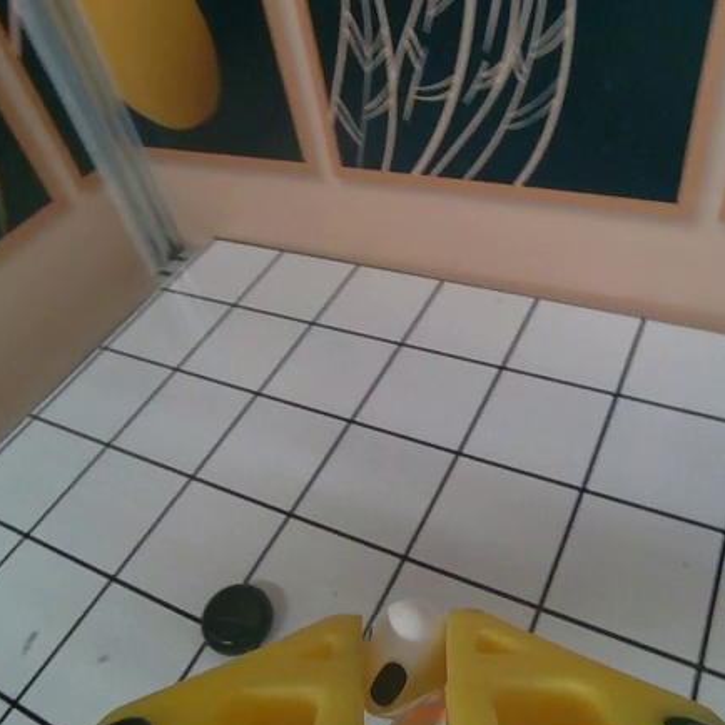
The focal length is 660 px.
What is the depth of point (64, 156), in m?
0.694
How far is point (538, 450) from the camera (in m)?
0.519
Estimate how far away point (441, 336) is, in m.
0.621
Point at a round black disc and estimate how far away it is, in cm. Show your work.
Location: (236, 618)
Opposite edges: (202, 620), (271, 620)
Size in pixels = 271 - 202 = 69 px
Actual size: about 4.7 cm
Depth = focal length * actual size / size in pixels = 660 * 4.7 / 69 = 45.0 cm
